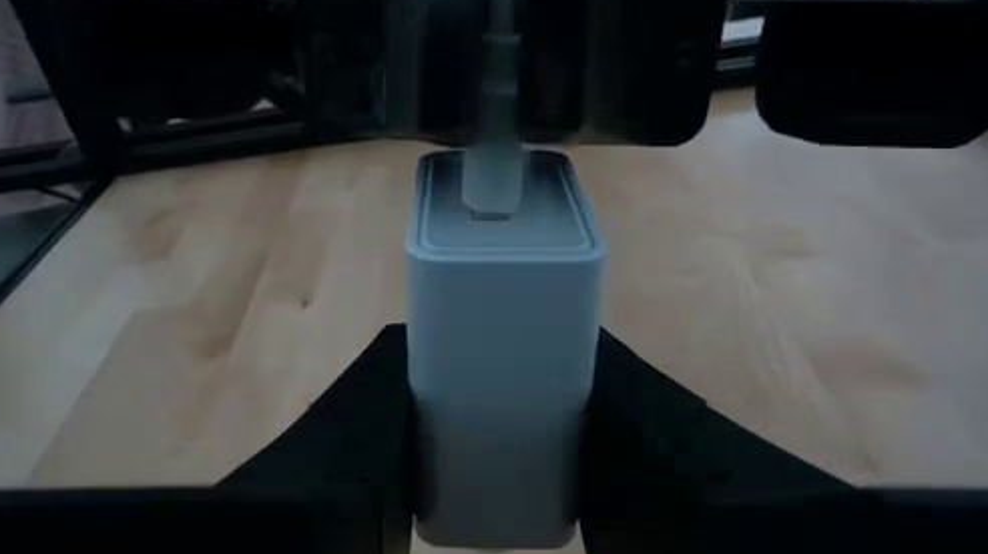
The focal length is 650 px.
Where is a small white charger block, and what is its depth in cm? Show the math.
Pixel: (505, 273)
Opposite edges: (408, 350), (595, 350)
Apparent size = 595 - 408 = 187 px
Actual size ≈ 2.3 cm
Distance from the camera = focal length * actual size / apparent size = 650 * 2.3 / 187 = 8.0 cm
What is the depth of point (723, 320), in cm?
34.7
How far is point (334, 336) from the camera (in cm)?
38.5
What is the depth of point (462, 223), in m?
0.08
